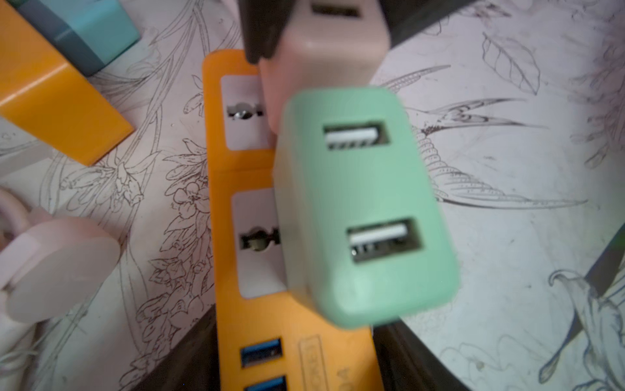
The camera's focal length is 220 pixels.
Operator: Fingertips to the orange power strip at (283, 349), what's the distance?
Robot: 33 millimeters
